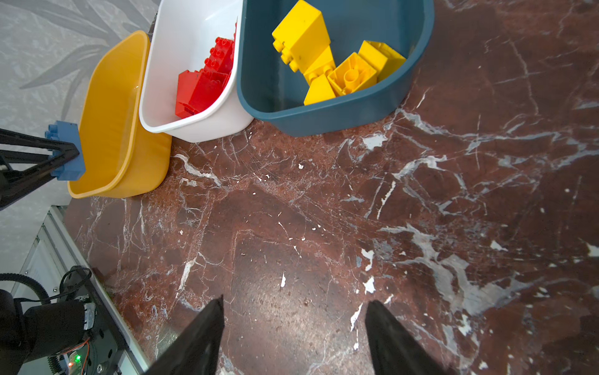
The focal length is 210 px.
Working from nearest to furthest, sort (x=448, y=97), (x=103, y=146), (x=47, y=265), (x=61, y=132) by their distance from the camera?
(x=448, y=97) → (x=61, y=132) → (x=103, y=146) → (x=47, y=265)

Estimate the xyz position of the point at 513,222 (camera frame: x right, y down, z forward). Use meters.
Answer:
(0.159, 0.023, 0.151)

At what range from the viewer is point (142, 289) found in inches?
11.90

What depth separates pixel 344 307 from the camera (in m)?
0.19

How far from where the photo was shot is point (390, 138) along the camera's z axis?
0.653ft

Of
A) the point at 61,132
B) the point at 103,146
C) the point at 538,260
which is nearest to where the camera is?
the point at 538,260

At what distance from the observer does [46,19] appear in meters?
0.40

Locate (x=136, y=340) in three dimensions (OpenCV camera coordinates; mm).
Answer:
(-211, 192, 287)

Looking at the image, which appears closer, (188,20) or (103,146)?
(188,20)

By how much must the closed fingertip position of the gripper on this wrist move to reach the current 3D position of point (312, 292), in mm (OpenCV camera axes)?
(21, 41, 106)

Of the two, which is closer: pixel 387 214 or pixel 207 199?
pixel 387 214

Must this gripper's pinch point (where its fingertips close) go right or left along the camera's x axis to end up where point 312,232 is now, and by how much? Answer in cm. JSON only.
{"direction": "right", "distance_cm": 2.2}

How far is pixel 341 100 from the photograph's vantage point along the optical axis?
0.15 metres

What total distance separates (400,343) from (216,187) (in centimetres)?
25.9

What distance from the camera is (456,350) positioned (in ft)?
0.49

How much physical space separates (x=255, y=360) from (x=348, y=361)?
93 mm

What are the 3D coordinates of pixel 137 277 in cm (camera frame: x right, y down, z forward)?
(-22.8, 12.2, 31.2)

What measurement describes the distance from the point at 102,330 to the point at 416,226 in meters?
0.44

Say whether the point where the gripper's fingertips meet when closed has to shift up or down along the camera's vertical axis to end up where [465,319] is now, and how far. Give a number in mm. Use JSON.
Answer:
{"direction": "down", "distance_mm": 37}

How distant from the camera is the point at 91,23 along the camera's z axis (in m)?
0.45

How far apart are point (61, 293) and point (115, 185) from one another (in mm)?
256

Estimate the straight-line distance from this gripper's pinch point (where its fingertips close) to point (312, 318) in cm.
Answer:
12.0

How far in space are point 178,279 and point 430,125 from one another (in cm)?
32.9

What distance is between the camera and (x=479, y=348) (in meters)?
0.14

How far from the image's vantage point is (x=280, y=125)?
0.20m

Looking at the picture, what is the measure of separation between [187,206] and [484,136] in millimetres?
333

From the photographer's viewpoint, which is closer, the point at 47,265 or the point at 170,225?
the point at 170,225
